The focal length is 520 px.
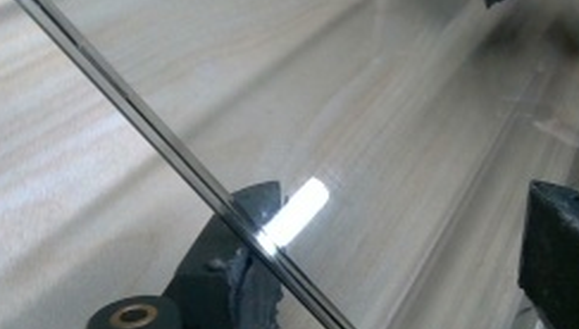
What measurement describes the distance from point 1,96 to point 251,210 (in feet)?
0.261

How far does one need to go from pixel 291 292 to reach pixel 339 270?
18mm

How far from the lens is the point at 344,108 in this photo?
0.175 metres

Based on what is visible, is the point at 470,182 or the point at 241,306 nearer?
the point at 241,306

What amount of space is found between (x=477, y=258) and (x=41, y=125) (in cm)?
12.9

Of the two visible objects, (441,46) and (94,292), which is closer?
(94,292)

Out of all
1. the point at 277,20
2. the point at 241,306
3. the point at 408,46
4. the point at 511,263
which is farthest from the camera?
the point at 408,46

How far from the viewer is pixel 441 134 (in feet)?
0.609

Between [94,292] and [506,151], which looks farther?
[506,151]

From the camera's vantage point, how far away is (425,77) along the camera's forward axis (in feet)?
0.654

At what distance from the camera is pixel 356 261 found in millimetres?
144

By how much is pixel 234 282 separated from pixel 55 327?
58 millimetres

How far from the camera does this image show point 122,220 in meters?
0.129

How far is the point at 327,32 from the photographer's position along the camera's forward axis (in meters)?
0.192

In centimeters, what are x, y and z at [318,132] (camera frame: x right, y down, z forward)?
(1.0, -1.0, 16.5)

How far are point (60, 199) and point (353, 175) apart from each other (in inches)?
3.16

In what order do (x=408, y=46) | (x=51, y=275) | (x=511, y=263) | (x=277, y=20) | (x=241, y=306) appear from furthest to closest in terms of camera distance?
(x=408, y=46)
(x=277, y=20)
(x=511, y=263)
(x=51, y=275)
(x=241, y=306)

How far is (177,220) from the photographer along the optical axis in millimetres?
133

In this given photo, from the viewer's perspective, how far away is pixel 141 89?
0.494 feet

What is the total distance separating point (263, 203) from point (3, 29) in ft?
0.307

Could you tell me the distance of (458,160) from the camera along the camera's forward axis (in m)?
0.181

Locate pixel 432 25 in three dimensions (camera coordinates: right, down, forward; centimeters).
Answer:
(6.2, -6.0, 22.0)

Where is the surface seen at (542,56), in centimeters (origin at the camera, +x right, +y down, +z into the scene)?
(12.4, -5.3, 24.2)
